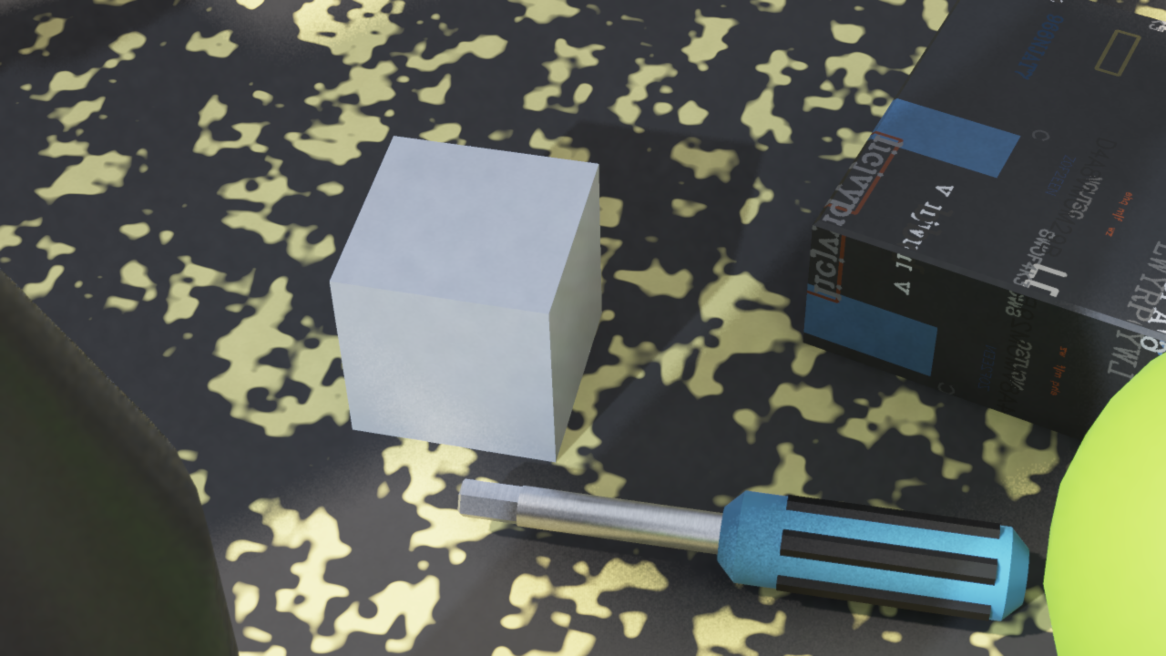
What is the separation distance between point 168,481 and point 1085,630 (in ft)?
0.50

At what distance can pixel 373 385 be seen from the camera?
13.88 inches

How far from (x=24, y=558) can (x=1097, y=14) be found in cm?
28.9

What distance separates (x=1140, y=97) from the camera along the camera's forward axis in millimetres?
372

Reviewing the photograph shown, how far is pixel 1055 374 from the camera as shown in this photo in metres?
0.35

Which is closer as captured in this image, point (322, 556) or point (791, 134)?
point (322, 556)

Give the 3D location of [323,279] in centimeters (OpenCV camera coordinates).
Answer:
(-4.9, -0.9, 38.9)

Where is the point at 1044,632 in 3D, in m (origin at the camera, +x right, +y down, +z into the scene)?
(0.074, 0.049, 0.329)

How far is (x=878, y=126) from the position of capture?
1.210 feet

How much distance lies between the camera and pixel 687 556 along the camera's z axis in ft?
1.12

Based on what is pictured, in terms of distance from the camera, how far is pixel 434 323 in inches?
13.29

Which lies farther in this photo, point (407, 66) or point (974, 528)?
point (407, 66)

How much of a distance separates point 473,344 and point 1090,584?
111 mm

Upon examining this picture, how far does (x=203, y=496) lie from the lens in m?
0.35

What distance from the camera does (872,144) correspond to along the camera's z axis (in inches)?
14.38

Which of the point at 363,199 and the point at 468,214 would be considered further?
the point at 363,199
